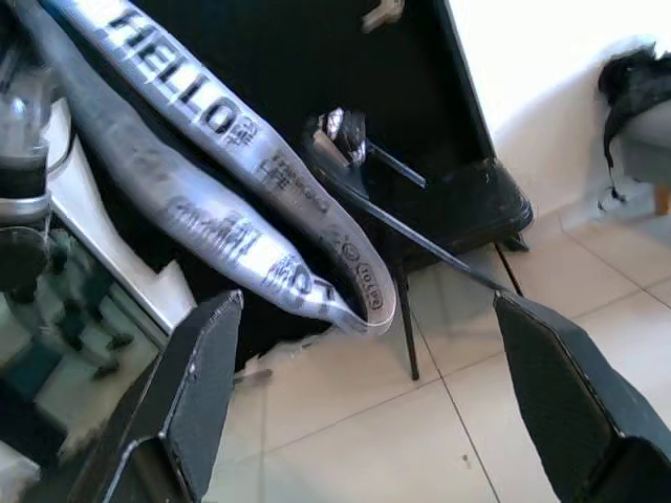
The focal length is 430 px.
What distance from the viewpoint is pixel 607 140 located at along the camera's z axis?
104.9 cm

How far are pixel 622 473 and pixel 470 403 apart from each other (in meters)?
1.014

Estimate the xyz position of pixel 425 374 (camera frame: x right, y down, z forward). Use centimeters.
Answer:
(23.5, 34.6, 110.6)

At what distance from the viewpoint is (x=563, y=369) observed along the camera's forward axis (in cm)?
7.9

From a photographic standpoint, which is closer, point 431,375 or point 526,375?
point 526,375

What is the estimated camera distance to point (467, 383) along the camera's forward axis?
3.378 feet

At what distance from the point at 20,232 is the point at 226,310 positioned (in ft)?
1.149

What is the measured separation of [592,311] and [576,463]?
1113mm

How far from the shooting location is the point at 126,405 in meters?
0.072

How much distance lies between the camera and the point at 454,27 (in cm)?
103.3

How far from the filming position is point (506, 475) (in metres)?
0.840

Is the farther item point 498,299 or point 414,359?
point 414,359

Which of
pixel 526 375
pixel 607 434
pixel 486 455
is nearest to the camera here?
pixel 607 434

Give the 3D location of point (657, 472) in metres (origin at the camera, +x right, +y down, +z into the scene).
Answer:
(0.056, 0.040, 0.073)

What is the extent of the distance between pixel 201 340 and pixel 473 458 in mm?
970

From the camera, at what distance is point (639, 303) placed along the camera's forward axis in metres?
0.977

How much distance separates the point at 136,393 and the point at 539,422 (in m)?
0.082

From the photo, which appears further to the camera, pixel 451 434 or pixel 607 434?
pixel 451 434

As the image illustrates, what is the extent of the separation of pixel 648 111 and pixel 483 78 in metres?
0.379

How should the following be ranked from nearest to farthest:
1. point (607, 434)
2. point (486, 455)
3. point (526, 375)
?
point (607, 434) < point (526, 375) < point (486, 455)

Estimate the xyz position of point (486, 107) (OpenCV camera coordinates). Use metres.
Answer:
(0.402, -0.359, 1.119)

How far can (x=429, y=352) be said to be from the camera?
1157 millimetres

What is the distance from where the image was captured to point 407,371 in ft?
3.753
